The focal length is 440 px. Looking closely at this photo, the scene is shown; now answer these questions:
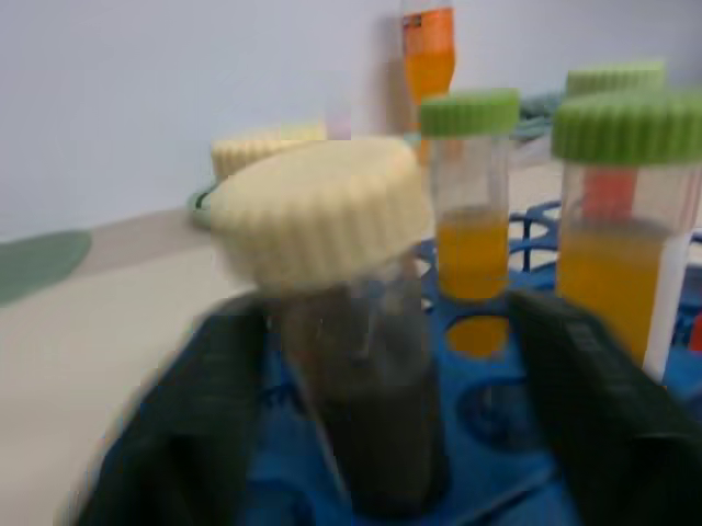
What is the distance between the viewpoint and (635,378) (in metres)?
0.064

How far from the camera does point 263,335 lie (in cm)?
9.2

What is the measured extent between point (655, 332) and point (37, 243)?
573mm

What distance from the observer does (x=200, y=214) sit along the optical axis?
1.490 feet

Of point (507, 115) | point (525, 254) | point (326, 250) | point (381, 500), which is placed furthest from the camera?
point (525, 254)

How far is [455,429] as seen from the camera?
106 mm

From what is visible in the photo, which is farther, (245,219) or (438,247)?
(438,247)

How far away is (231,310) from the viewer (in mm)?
86

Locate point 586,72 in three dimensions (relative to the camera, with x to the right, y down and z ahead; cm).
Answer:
(8.9, -7.2, 16.2)

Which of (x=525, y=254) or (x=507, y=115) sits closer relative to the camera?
(x=507, y=115)

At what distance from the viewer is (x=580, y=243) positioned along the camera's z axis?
0.102 meters

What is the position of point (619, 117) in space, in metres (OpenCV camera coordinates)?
(0.053, -0.029, 0.085)

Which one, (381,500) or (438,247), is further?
(438,247)

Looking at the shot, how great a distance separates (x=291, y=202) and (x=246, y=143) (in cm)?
5.9

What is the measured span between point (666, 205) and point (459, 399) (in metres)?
0.066

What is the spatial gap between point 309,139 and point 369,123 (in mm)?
497

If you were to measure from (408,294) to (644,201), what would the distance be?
2.21 inches

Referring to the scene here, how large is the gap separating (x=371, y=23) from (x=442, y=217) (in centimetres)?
47.8

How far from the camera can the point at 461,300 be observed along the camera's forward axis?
16.6 centimetres

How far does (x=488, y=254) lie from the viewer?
0.161 meters

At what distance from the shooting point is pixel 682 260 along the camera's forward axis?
0.319 ft

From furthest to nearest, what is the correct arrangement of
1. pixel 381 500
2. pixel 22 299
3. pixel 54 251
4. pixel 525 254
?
pixel 54 251, pixel 22 299, pixel 525 254, pixel 381 500

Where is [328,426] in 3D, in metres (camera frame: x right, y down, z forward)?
(-0.004, 0.032, 0.085)
